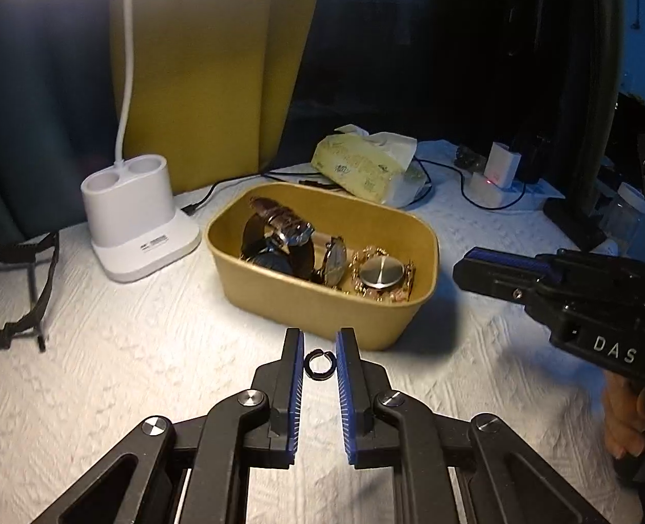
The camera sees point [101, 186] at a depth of 23 centimeters.
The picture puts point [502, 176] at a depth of 39 centimeters.
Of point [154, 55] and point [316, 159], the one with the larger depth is point [316, 159].
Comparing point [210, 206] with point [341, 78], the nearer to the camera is point [210, 206].
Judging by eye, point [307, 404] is 18 centimeters from the camera.
